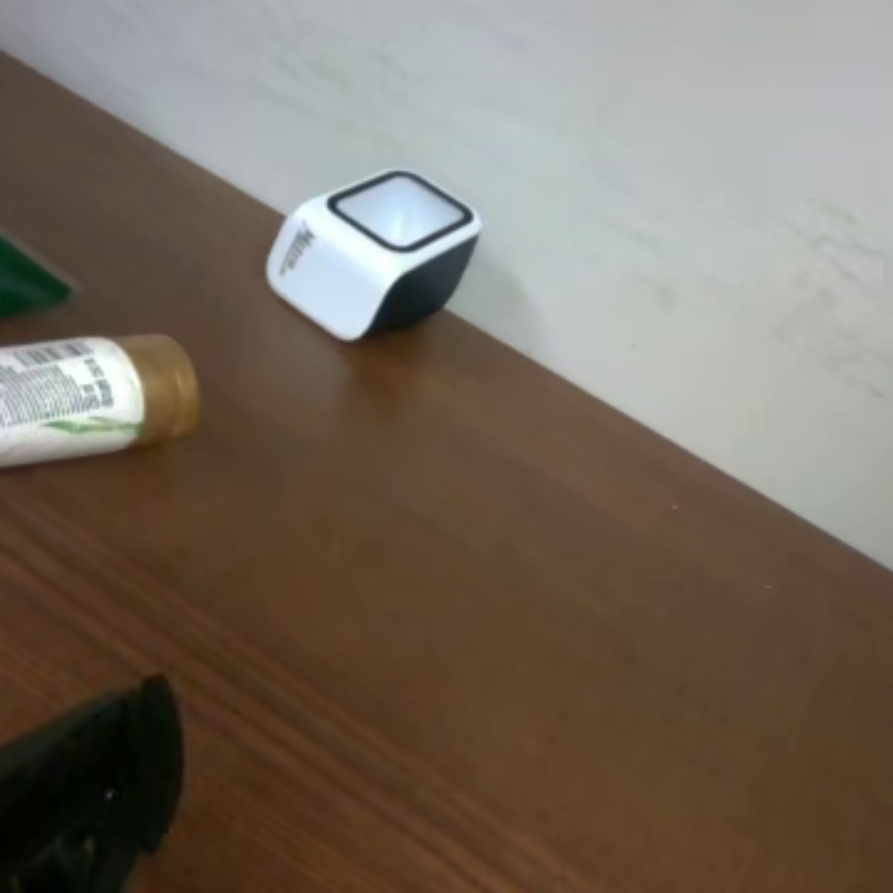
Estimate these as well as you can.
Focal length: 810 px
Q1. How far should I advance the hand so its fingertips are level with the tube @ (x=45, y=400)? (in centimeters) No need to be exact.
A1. Looks like 21 cm.

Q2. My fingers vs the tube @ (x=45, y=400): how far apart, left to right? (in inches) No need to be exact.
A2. About 8 in left.

